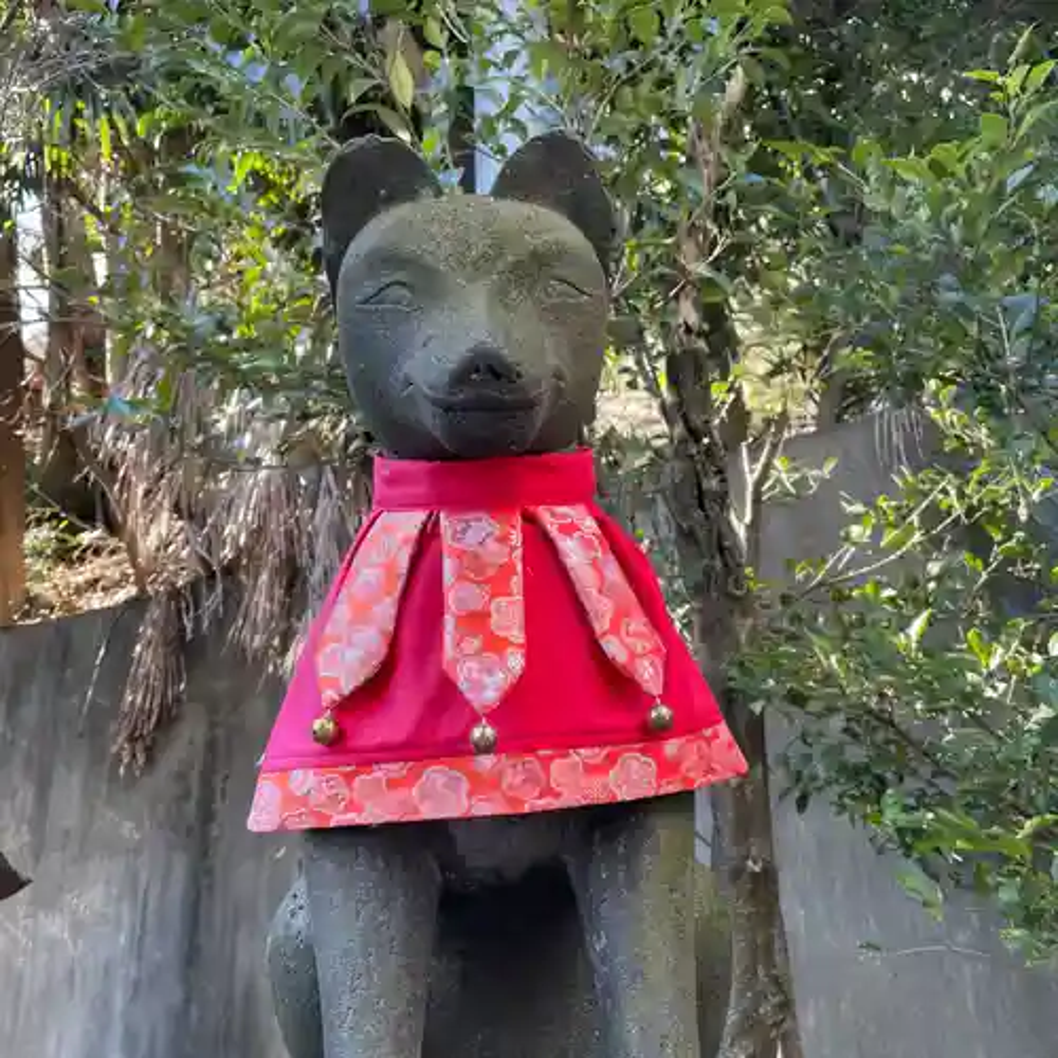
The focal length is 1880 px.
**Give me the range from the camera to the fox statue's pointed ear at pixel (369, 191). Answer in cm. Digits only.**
143.2

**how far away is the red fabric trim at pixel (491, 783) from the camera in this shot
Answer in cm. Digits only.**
132.6

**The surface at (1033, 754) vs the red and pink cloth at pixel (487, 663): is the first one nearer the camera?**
No

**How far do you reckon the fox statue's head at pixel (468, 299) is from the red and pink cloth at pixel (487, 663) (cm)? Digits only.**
26.0

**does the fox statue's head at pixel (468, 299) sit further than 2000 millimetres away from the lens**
No

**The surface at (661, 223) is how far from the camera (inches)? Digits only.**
76.1

